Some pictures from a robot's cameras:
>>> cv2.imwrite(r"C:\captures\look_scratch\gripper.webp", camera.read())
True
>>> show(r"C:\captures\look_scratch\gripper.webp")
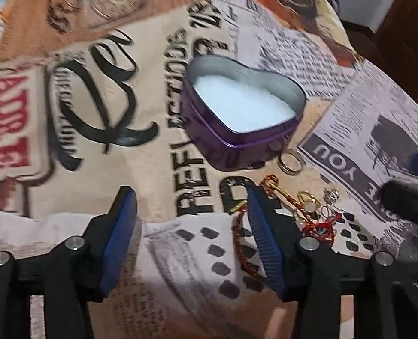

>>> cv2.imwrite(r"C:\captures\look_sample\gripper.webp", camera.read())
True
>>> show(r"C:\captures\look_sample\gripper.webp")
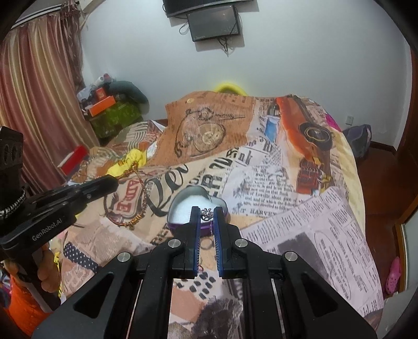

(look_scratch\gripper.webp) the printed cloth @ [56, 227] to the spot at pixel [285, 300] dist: 13.0cm
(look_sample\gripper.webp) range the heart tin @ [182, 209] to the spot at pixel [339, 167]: 51.4cm
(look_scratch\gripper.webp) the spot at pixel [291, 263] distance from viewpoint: 7.8cm
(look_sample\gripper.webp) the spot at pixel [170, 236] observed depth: 25.8cm
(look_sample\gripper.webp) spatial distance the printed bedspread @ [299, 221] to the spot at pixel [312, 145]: 39.3cm
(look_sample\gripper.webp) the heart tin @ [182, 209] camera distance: 28.2cm
